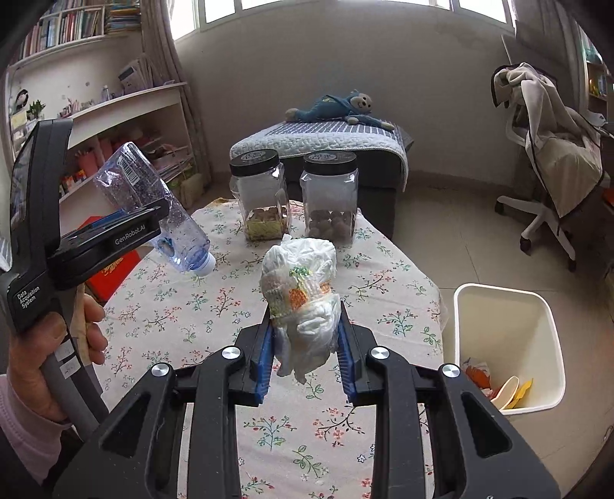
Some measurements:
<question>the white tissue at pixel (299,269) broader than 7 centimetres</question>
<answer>no</answer>
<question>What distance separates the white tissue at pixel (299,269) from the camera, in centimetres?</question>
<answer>Its depth is about 10.2 centimetres.</answer>
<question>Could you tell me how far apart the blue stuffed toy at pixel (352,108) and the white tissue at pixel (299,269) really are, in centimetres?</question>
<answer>Estimated: 93.3 centimetres.</answer>
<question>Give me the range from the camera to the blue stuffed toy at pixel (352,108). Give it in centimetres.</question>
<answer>Looks like 81.2 centimetres.</answer>
